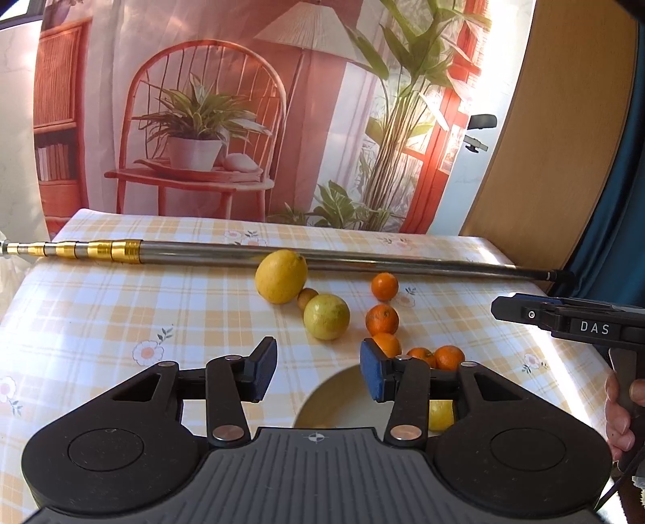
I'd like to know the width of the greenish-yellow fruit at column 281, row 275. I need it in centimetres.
5.1 cm
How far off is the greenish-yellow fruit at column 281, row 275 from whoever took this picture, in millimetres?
312 mm
